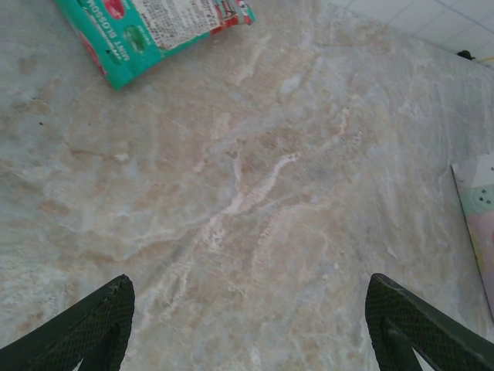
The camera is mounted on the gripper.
measured fingertip distance to the teal-white packet @ <153, 27> (metres) = 0.193
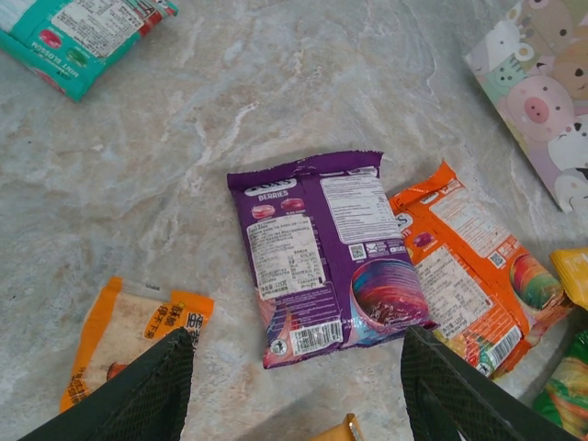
measured fingertip distance to the tiny orange packet @ <129, 335> (metres) = 0.178
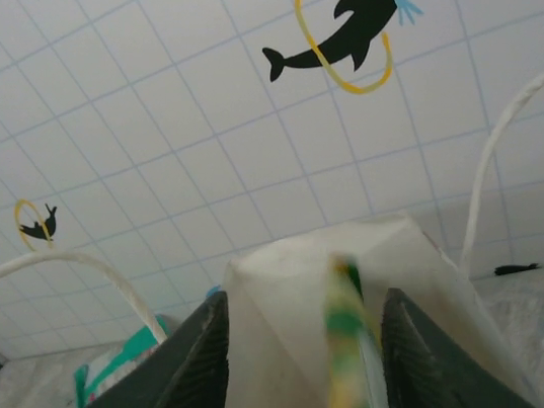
measured fingertip distance to the dolphin sticker @ <350, 20> (metres) = 0.339
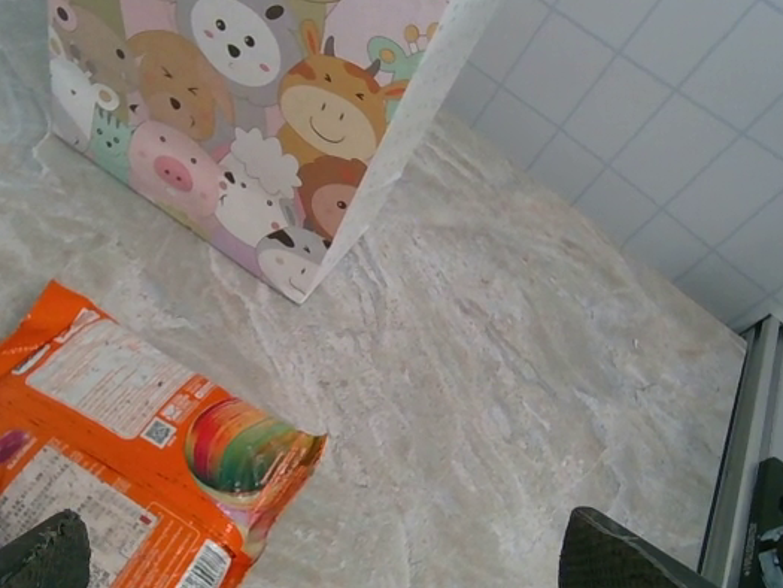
measured fingertip distance to the orange-red packet (metres) = 0.178
